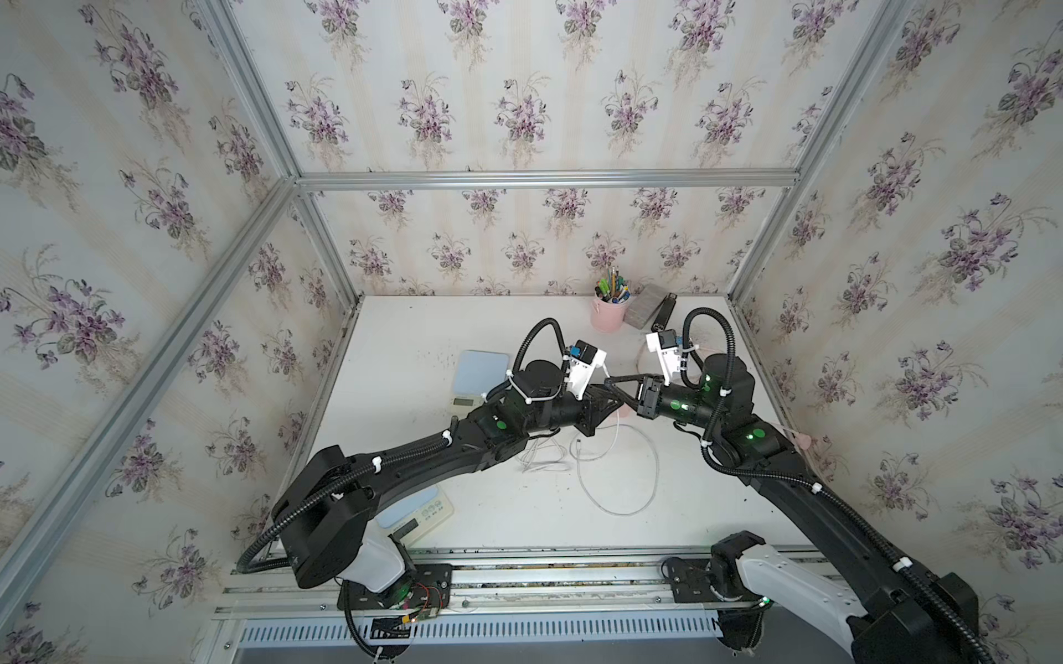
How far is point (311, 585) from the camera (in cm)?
43.5
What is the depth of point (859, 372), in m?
0.838
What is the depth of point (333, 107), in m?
0.852
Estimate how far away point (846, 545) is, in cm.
44.7
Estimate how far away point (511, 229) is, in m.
1.097
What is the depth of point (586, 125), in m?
0.910
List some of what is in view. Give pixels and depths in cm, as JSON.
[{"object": "near blue electronic scale", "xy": [415, 517], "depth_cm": 80.3}, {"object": "black stapler", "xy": [667, 305], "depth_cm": 118.8}, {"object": "aluminium enclosure frame", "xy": [298, 185], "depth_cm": 93.1}, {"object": "pink metal pen bucket", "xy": [607, 317], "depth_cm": 111.0}, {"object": "aluminium base rail", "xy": [496, 596], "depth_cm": 73.4}]
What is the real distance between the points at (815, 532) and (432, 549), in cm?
64.7
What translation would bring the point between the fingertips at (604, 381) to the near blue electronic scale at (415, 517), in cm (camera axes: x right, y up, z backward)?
-35.9, -28.0, -8.8
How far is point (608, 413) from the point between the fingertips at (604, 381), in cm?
5.6
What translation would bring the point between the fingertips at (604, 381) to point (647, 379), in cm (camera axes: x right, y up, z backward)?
6.0, 1.0, 5.8
